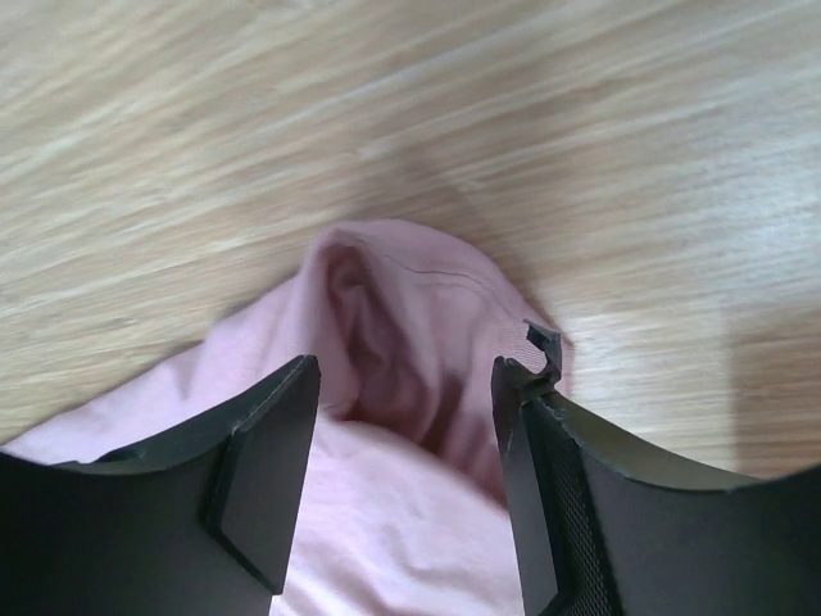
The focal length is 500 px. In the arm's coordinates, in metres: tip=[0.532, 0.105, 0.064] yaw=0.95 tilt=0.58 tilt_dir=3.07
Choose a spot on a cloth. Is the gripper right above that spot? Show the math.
Cloth: pixel (406, 313)
Where the gripper would land: (445, 312)
Offset right in the picture ≈ -0.015 m
Offset up in the picture ≈ -0.002 m
Picture right, in the arm's axes = (cos(yaw), sin(yaw)) = (cos(0.95), sin(0.95)) = (0.582, 0.813)
Picture up, in the arm's axes = (-sin(yaw), cos(yaw)) = (-0.813, 0.582)
Move = offset right · picture right + offset up · picture up = -0.015 · (0.582, 0.813) + (-0.002) · (-0.813, 0.582) = (-0.007, -0.013) m
New position = tip + move = (0.532, 0.105) + (-0.007, -0.013) = (0.525, 0.092) m
Distance to move = √((-0.007)² + (-0.013)²) = 0.015 m
Lined up (within 0.02 m)? 0.015 < 0.02, so yes
